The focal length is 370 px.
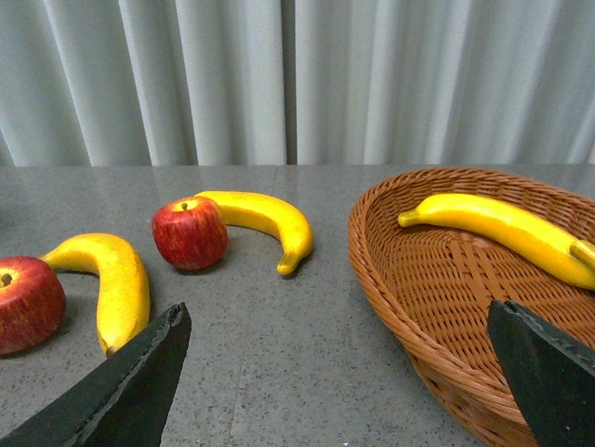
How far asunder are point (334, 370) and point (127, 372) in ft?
0.736

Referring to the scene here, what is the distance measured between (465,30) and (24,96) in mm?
710

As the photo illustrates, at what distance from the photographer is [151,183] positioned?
1.906 feet

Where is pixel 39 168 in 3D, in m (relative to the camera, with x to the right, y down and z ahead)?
(-0.456, -0.106, 0.646)

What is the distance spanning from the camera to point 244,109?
0.638 m

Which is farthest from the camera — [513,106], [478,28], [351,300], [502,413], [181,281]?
[513,106]

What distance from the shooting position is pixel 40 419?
61 millimetres

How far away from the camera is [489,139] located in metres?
0.657

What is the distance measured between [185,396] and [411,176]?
1.045 feet

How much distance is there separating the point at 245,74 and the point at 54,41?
0.302 m

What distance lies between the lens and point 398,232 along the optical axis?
40.5cm

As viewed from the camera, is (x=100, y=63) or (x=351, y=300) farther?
(x=100, y=63)

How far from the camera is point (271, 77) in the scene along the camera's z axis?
58.6cm

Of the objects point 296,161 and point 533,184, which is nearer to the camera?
point 533,184

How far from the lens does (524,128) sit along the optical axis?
635 mm

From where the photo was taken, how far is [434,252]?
1.263ft

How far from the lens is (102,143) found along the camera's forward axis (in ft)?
2.100

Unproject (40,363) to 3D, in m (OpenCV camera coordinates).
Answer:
(-0.199, 0.105, 0.283)

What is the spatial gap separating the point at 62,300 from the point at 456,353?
32.1 cm

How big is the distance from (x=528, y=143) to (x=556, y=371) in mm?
702

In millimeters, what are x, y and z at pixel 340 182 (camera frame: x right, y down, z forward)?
(67, -72, 584)

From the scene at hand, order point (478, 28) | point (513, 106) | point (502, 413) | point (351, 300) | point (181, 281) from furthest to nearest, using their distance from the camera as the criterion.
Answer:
point (513, 106)
point (478, 28)
point (181, 281)
point (351, 300)
point (502, 413)
